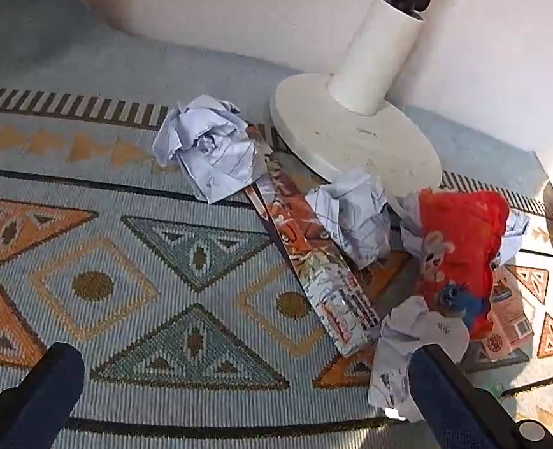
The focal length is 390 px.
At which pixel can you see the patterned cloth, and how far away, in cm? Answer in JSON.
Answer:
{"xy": [5, 216], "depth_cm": 16.5}

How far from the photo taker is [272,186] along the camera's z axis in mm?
221

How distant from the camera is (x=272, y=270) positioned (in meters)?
0.205

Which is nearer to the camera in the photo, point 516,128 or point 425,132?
point 425,132

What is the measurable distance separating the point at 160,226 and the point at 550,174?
0.546m

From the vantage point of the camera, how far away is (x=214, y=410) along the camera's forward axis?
0.482ft

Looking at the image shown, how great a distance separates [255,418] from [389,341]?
0.066m

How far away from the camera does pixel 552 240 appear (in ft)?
1.198

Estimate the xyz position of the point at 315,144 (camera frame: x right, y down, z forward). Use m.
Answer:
(0.027, -0.055, 0.266)

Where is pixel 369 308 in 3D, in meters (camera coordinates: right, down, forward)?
(0.046, 0.041, 0.187)

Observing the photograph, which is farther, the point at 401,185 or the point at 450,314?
the point at 401,185

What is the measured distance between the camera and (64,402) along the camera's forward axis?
0.268 feet

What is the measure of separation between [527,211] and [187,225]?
376mm

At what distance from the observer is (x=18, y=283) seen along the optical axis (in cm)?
14.7

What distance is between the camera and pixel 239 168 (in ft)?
0.632

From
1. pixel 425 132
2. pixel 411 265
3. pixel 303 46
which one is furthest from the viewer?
pixel 425 132

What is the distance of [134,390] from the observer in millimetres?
140

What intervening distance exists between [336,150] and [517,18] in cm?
29.0
